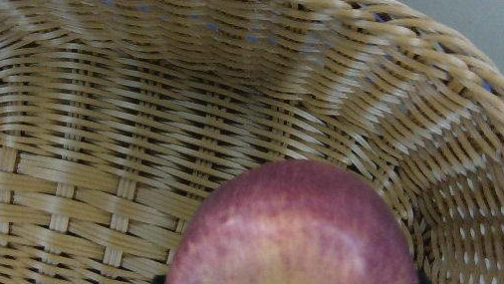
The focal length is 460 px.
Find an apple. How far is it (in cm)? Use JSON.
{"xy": [294, 272], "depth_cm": 12.4}
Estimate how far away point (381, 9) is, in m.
0.177
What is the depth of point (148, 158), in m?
0.228
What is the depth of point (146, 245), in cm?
22.9
